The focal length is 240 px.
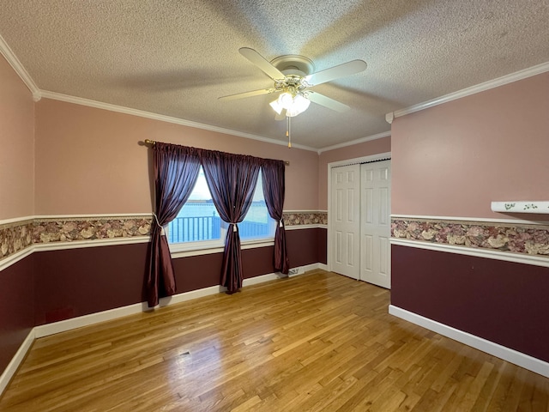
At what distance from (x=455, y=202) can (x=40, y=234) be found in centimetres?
409

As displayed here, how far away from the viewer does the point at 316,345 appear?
221 centimetres

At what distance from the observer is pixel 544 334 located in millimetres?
1854

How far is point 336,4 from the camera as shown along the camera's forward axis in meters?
1.29

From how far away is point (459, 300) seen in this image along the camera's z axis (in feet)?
7.54

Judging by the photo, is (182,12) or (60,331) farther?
(60,331)

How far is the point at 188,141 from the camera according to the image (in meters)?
3.18

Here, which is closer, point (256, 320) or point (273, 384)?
point (273, 384)

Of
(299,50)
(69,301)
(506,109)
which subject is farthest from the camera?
(69,301)

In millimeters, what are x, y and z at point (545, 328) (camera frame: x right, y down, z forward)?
(2119, 957, 1852)

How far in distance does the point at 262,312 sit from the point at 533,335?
243 centimetres

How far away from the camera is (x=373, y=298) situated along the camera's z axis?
3287mm

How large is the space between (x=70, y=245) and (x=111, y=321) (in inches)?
36.9

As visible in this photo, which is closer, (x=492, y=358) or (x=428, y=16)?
(x=428, y=16)

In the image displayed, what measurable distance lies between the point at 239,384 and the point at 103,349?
1344 millimetres

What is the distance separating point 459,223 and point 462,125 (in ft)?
3.09

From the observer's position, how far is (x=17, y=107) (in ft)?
6.32

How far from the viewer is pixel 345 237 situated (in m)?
4.24

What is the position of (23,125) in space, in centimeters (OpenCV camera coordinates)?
(-218, -70, 206)

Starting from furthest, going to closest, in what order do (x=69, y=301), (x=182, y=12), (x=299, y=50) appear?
(x=69, y=301), (x=299, y=50), (x=182, y=12)

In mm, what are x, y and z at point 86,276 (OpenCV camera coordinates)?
(-2008, 755, 2521)

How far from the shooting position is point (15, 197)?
1.89 meters

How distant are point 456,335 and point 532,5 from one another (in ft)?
8.46
